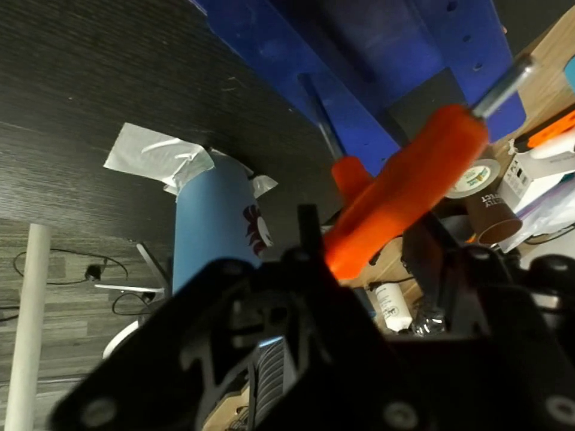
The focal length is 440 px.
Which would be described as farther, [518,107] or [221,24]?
[518,107]

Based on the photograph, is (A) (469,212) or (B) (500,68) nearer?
(B) (500,68)

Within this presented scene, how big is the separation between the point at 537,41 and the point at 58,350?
10.080ft

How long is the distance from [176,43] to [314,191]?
0.199m

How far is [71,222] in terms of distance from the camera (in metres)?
0.377

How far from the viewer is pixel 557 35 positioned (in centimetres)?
65.4

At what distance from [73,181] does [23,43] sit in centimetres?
11.9

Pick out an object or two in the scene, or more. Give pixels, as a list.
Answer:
- handle (407, 191)

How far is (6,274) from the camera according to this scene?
206.1cm

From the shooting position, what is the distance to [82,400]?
0.081 metres

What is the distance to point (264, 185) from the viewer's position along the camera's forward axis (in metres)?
0.392

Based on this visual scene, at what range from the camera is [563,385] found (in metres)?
0.075

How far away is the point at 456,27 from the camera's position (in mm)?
201

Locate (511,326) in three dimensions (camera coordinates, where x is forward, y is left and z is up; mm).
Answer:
(89, -46, -23)

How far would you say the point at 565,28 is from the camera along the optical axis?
646mm

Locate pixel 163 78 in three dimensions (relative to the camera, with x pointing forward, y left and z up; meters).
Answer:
(0.280, 0.079, 0.087)

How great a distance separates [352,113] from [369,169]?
5.0cm

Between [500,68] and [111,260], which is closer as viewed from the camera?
[500,68]
